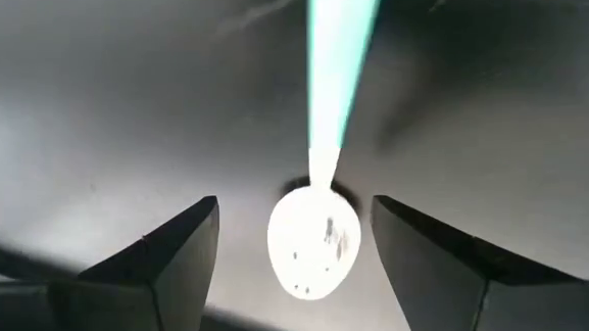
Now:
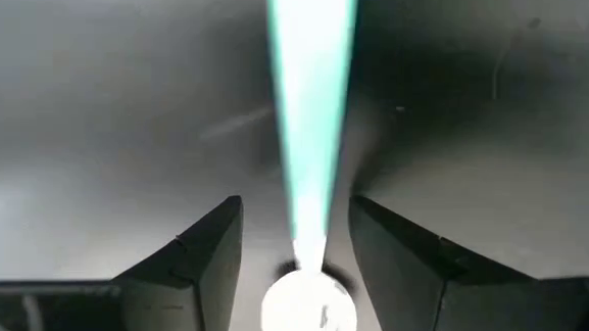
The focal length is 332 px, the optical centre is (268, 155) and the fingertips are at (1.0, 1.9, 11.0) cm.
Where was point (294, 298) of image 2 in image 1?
[300, 216]
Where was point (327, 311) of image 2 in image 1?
[331, 225]
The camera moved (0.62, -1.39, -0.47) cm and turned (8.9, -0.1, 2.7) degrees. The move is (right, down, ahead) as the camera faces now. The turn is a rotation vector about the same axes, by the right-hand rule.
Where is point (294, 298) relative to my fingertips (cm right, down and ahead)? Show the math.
Same point in image 1: (300, 216)
Lens distortion: small
With the camera's turn undone = (300, 216) rotated by (-8.9, 0.1, -2.7) degrees = (306, 270)
Disparity in y = 270 - 298 = -28 px
Pixels from centre = 270 - 155 = 115 px
Depth = (focal length * move down - pixels from centre * move ahead) / disparity = (332 * (-1.39) - 115 * (-0.47)) / (-28) = (-461.48 - (-54.05)) / (-28) = -407.43 / (-28) = 14.6 cm
Right of the camera = (x - centre x) * depth / focal length = (294 - 268) * 14.6 / 332 = 1.1 cm
Down from the camera = (y - centre y) * depth / focal length = (298 - 155) * 14.6 / 332 = 6.3 cm
Offset = (right, down, depth) - fingertips = (1.1, 6.3, 14.6) - (1.0, 1.9, 11.0) = (0.1, 4.4, 3.6) cm
Between the fingers? no
